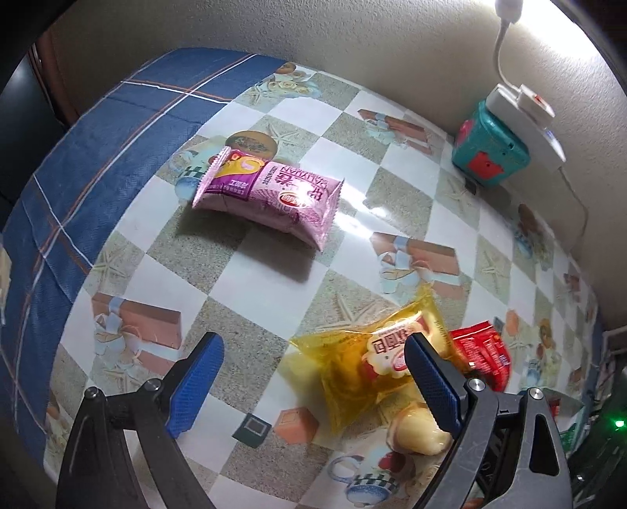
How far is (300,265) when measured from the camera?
0.572 ft

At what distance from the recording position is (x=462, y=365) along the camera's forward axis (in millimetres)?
141

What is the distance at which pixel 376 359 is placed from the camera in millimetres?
123

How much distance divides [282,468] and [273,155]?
0.844 feet

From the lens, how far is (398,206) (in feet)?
0.67

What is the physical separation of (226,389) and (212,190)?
13.5 cm

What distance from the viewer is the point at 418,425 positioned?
133 mm

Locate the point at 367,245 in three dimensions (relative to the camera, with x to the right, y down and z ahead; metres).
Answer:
(0.044, -0.019, 0.188)

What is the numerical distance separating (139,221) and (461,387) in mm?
236

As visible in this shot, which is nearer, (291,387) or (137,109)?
(291,387)

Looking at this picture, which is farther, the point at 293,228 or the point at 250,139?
the point at 250,139

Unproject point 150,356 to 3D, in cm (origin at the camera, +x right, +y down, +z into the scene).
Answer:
(-11.7, 6.3, 13.6)

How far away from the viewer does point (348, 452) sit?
139 mm

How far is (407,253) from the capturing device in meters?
0.19

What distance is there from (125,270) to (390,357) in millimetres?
200

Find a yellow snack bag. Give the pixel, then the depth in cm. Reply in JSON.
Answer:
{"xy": [368, 364], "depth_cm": 12.2}

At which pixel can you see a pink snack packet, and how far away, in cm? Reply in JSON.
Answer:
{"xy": [270, 195], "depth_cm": 14.8}

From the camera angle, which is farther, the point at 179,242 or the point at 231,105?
the point at 231,105

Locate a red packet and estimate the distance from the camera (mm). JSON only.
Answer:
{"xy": [480, 354], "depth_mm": 143}

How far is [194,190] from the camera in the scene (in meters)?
0.18

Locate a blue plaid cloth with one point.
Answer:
(98,156)
